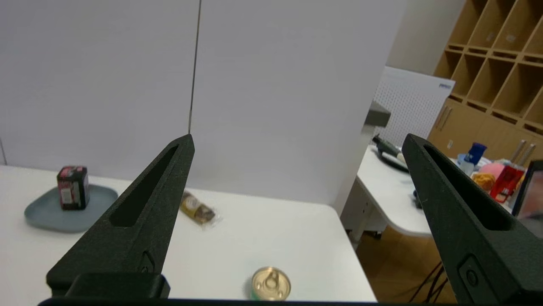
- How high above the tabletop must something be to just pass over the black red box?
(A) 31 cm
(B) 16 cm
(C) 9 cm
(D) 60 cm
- C
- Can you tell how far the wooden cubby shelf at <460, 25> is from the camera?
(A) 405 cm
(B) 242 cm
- B
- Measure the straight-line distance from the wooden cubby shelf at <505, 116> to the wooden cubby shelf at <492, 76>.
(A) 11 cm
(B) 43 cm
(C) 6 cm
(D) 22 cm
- B
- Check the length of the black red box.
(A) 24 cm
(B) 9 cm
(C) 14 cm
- B
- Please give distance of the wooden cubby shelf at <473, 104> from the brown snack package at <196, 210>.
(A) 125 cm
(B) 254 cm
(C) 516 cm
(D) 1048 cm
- B
